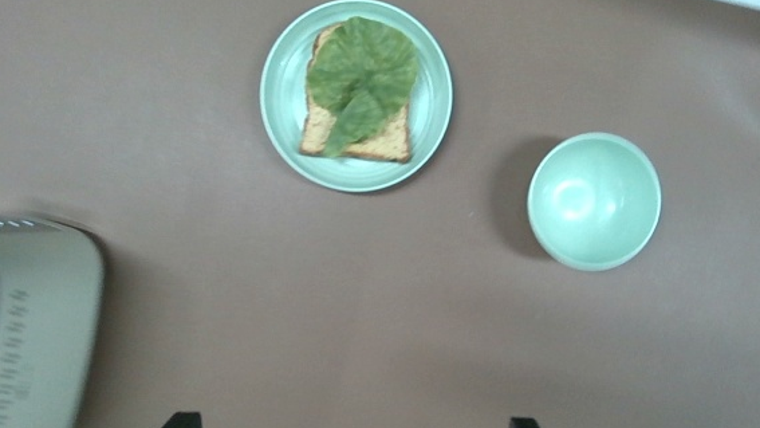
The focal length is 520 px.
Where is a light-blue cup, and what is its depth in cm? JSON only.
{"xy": [594, 195], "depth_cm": 56.6}
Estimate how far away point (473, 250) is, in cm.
57.6
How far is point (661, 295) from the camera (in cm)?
58.3
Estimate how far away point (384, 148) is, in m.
0.55
